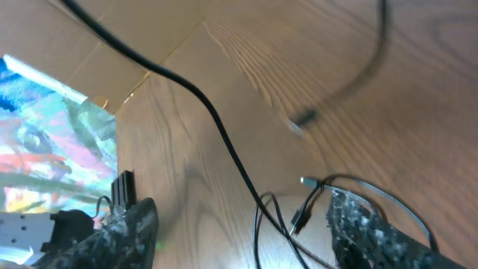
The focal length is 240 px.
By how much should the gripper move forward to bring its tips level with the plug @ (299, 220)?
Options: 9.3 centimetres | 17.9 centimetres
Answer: 17.9 centimetres
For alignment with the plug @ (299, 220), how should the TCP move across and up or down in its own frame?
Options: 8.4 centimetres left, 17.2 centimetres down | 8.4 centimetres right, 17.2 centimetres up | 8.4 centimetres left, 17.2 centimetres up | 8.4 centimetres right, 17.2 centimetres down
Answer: 8.4 centimetres right, 17.2 centimetres down
